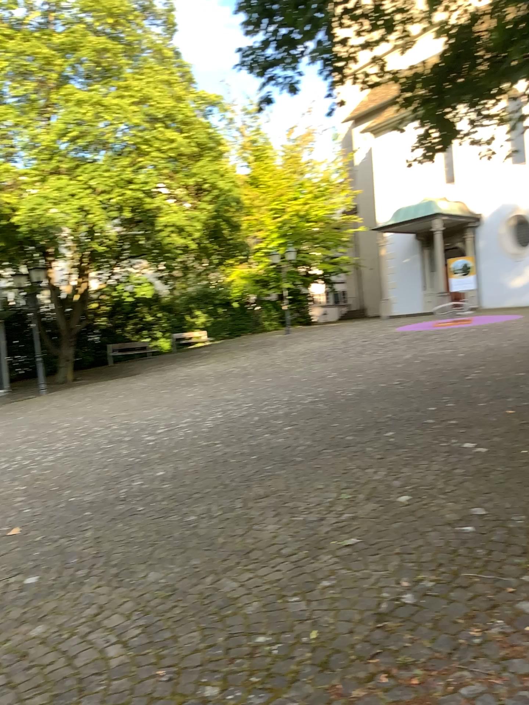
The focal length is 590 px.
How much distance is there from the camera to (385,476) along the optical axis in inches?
172

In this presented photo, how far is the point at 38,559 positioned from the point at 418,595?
7.99ft

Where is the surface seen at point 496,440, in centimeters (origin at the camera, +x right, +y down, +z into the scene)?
(196, 81, 492)

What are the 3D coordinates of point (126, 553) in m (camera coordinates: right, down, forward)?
(-0.84, 1.29, 3.62)

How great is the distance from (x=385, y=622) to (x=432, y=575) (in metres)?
0.44

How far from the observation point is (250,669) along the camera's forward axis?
2232 mm

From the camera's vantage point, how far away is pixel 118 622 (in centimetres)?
280

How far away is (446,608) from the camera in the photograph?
2.45 m

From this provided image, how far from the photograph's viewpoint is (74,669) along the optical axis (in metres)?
2.46

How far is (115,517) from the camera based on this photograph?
4289mm

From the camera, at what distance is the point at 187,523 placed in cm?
398

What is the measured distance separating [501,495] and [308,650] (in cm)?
189

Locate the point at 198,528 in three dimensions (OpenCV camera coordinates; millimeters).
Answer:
(-427, 1210, 3850)

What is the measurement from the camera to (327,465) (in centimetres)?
485

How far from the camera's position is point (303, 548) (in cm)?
330
